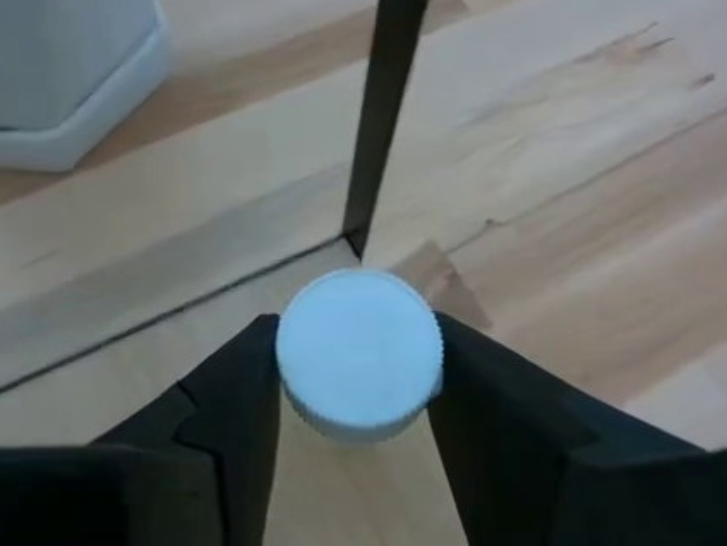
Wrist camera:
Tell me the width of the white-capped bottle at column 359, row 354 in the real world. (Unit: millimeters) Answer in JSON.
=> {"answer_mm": 27}
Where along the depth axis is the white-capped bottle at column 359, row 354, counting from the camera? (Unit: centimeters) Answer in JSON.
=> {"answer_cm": 8.8}
